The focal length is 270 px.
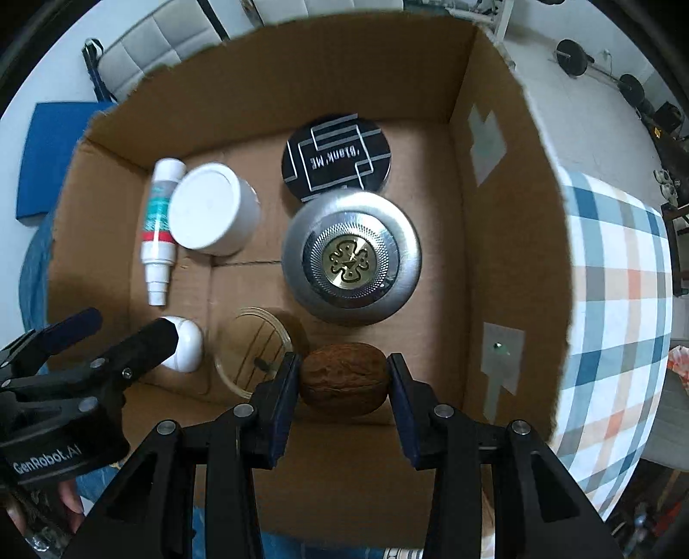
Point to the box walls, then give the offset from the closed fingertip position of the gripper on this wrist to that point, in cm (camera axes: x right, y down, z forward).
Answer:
[508,241], offset (7.7, -6.0, -2.4)

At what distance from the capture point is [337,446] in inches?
5.59

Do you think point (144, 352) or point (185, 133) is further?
point (185, 133)

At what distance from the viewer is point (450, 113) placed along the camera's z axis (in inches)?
6.22

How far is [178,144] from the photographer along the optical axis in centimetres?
18.6

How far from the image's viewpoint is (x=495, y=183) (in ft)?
0.369

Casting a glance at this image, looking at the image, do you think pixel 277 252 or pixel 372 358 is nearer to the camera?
pixel 372 358

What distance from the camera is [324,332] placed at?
0.181 metres

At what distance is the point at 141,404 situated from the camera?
15.6 cm

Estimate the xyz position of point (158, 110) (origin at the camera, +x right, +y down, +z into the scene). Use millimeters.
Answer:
(-144, -143, 134)

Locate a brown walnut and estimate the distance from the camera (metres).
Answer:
(342, 381), 0.096 metres

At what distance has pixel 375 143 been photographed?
0.487 ft

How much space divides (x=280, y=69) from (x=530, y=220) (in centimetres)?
16.6

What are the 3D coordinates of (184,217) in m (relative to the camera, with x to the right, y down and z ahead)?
(-0.114, -0.054, 0.163)

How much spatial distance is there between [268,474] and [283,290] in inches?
4.87

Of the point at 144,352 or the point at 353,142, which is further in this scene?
the point at 353,142

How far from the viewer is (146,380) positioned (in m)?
0.204

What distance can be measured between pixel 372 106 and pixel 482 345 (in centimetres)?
18.1

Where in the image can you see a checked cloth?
(620, 309)

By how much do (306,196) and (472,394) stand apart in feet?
0.532
